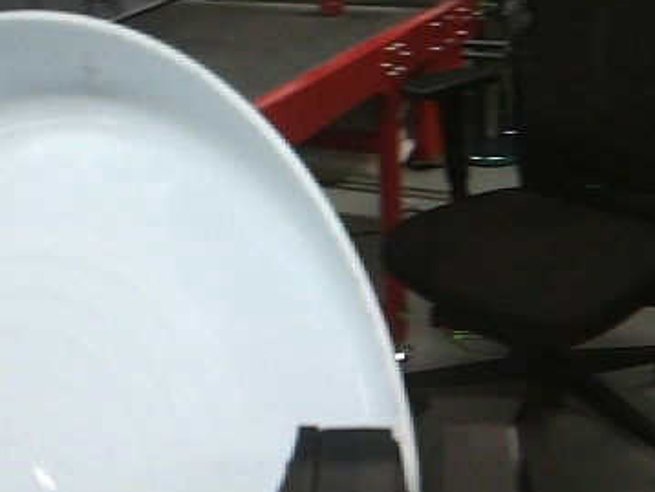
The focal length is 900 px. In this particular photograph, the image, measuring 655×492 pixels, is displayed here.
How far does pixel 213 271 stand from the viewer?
16.9 cm

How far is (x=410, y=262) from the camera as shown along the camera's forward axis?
1608mm

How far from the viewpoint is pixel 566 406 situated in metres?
1.901

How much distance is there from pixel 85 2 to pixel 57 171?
3.934 ft

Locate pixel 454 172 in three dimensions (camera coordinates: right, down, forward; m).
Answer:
(0.262, -0.151, 1.837)

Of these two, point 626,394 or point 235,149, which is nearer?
point 235,149

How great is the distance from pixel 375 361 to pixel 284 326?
21 mm

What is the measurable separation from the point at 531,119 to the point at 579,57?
0.162m

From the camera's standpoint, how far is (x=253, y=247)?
0.541ft

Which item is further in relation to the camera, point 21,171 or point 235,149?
point 21,171

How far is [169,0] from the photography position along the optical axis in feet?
7.303

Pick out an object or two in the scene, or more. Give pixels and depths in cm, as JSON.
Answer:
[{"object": "plate", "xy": [61, 381], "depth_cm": 17.8}]

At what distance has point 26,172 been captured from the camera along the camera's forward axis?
0.189 meters

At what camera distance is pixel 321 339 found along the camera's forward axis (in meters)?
0.155

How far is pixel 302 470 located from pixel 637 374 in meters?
2.030

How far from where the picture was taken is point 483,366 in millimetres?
1847

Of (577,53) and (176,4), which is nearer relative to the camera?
(577,53)

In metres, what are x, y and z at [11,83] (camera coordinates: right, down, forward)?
(-0.063, -0.033, 0.190)
